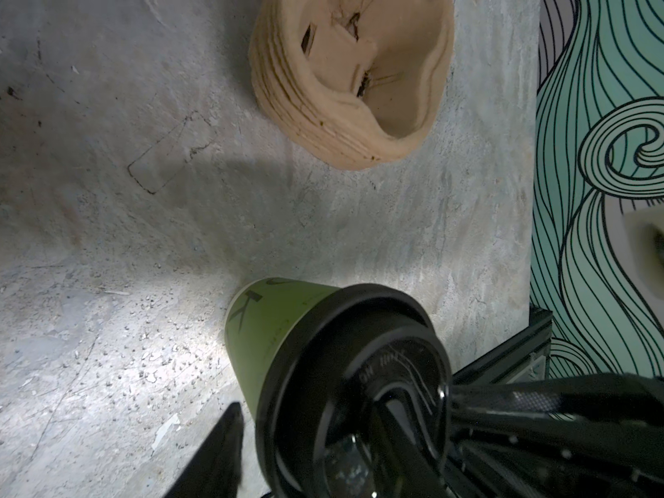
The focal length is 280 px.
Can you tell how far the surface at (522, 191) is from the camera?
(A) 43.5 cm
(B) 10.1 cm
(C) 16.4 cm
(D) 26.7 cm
A
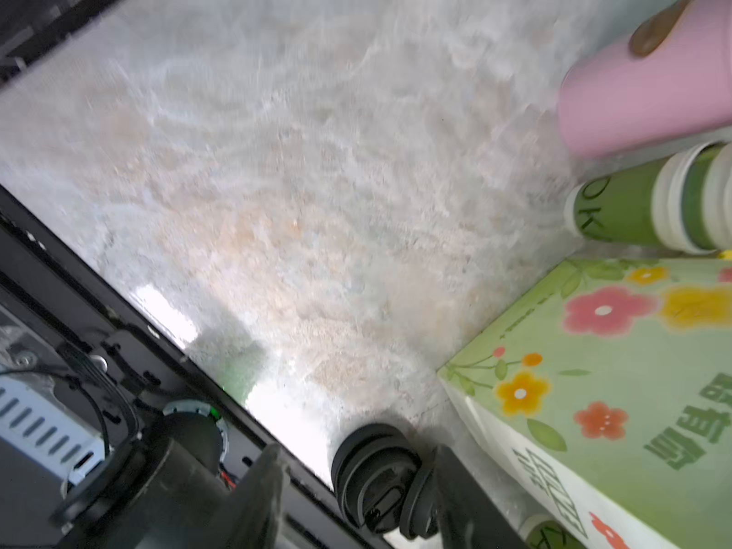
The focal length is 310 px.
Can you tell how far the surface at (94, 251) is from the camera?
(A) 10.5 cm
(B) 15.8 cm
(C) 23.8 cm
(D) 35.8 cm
C
